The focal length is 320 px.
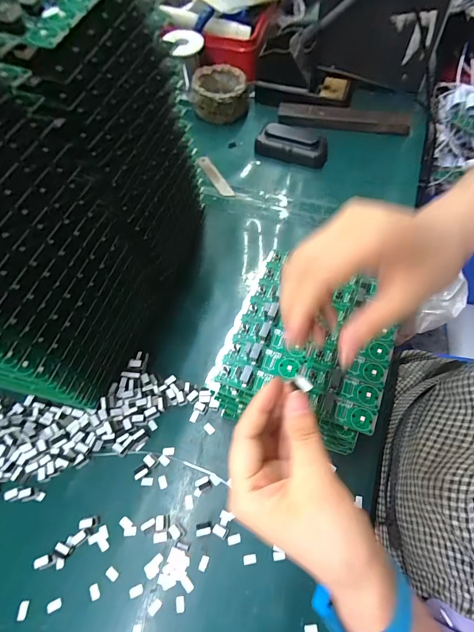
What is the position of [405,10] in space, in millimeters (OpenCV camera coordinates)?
(243, -410, 514)

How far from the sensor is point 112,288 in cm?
33.5

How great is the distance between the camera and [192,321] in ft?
1.328

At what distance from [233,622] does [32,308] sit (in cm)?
30.0

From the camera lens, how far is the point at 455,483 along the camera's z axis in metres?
0.182

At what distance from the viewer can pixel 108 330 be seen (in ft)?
1.115

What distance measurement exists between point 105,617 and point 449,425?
334 millimetres

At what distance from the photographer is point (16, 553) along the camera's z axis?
27.9cm

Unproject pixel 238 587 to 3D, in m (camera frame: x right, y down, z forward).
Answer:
(0.001, 0.242, 0.241)

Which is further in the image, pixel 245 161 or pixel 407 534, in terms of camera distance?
pixel 245 161

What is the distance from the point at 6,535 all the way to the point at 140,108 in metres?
0.402

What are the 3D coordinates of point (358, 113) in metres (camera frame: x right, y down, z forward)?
(0.200, -0.304, 0.558)

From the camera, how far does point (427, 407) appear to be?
0.855 ft

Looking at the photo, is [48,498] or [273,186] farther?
[273,186]

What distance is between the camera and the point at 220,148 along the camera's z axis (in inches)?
22.08

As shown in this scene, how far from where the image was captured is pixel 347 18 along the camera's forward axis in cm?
52.4

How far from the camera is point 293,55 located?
0.552 m

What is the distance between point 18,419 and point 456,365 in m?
0.521

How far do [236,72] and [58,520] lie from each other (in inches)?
26.02

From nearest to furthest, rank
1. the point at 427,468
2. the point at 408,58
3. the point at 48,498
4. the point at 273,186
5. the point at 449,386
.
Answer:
1. the point at 427,468
2. the point at 449,386
3. the point at 48,498
4. the point at 273,186
5. the point at 408,58

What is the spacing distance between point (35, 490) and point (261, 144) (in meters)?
0.534

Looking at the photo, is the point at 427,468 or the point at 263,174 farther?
the point at 263,174

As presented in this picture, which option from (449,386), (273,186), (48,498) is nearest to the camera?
(449,386)
